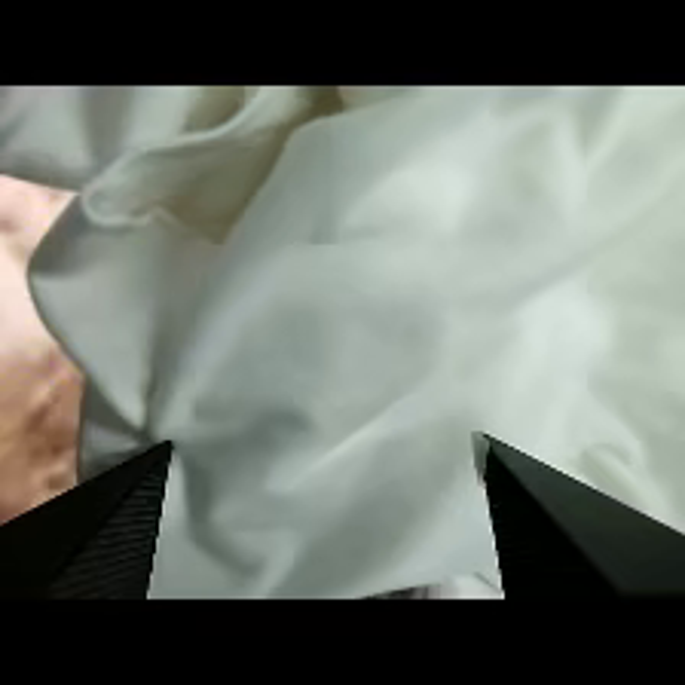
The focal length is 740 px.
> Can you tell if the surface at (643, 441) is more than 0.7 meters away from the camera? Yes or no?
No
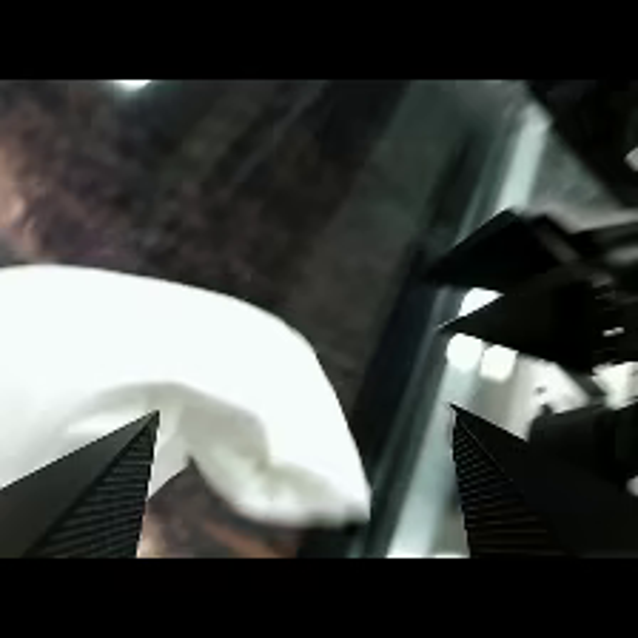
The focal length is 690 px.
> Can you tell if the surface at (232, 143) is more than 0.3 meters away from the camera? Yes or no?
Yes
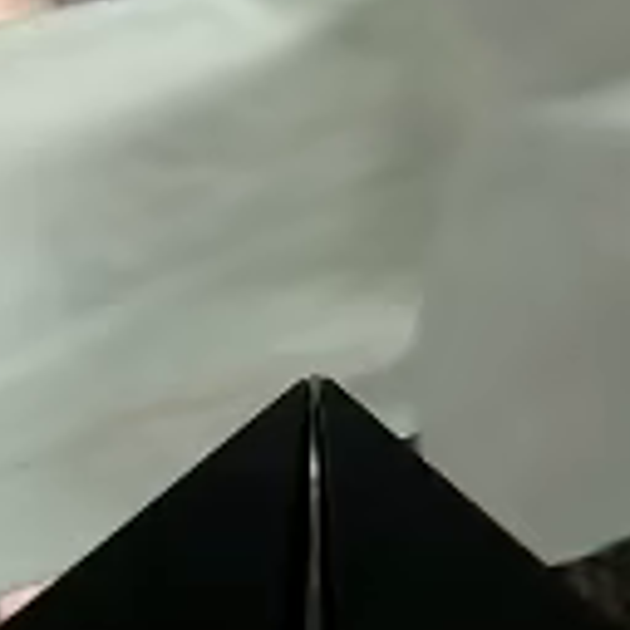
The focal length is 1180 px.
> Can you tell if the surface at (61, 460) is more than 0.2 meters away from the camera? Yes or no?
Yes
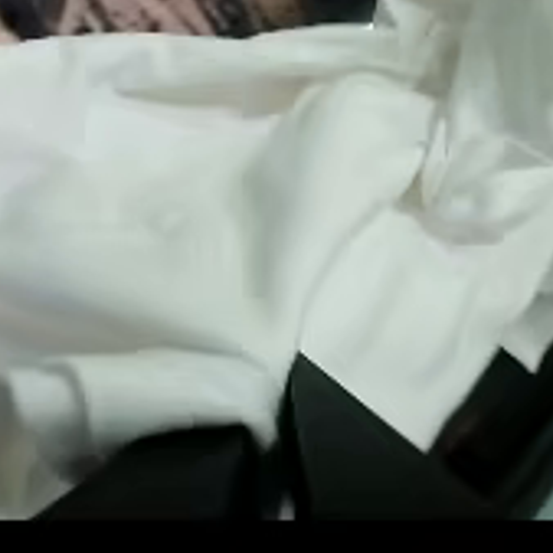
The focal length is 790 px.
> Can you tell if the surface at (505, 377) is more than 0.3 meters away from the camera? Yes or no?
Yes
